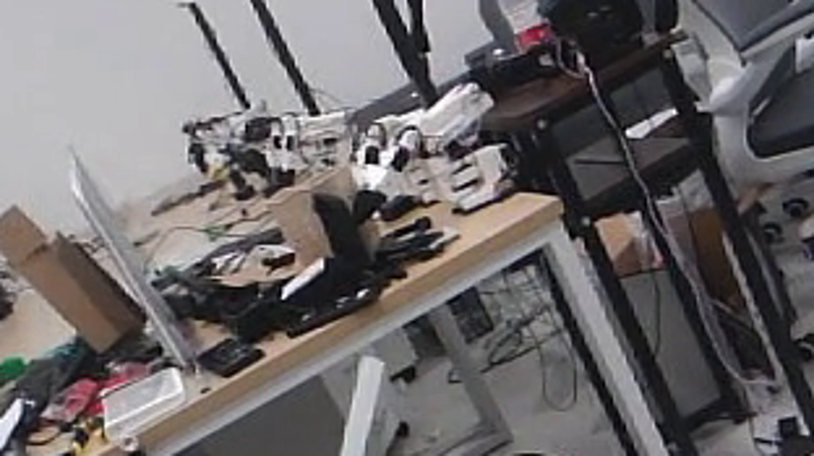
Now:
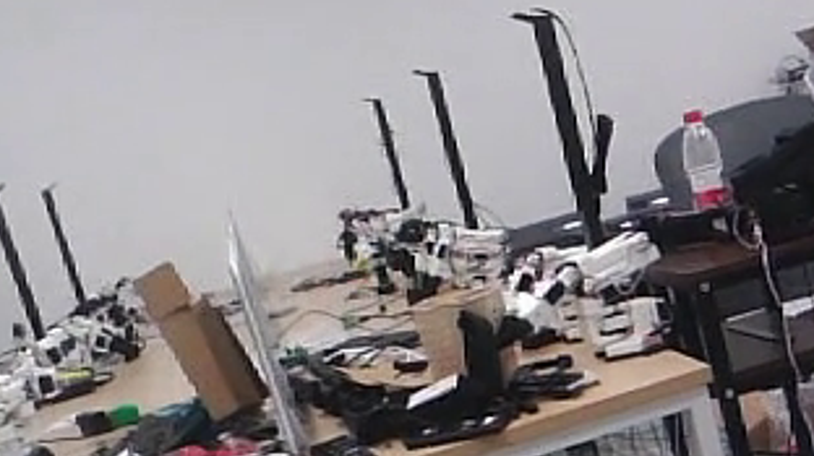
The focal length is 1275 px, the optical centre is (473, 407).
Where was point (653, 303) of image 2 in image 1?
[496, 149]
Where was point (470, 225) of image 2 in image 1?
[312, 112]
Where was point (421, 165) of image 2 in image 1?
[251, 61]
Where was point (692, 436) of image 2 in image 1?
[557, 268]
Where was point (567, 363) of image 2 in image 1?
[426, 225]
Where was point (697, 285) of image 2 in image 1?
[534, 123]
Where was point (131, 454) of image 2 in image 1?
[24, 402]
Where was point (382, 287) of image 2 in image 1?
[240, 193]
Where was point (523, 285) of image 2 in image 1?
[369, 158]
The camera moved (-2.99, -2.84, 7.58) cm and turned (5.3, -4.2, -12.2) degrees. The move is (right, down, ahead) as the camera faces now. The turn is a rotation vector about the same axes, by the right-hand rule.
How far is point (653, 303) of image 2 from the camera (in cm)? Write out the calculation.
Same point in image 1: (496, 149)
Lens distortion: small
Corrected for the turn = (496, 149) rotated by (-5.3, 4.2, 12.2) degrees = (629, 288)
Shift in x = 629 - 653 = -24 px
Pixels from centre = 629 - 473 = 156 px
Depth = (focal length * move right - pixels from centre * move ahead) / shift = (1275 * (-2.99) - 156 * 7.58) / (-24) = (-3812.25 - 1182.48) / (-24) = -4994.73 / (-24) = 208.1 cm
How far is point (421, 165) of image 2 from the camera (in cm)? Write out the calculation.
Same point in image 1: (251, 61)
Lens distortion: small
Corrected for the turn = (251, 61) rotated by (-5.3, 4.2, 12.2) degrees = (413, 158)
Shift in x = 413 - 421 = -8 px, too small to triangulate
Estimated depth ~ 457.2 cm
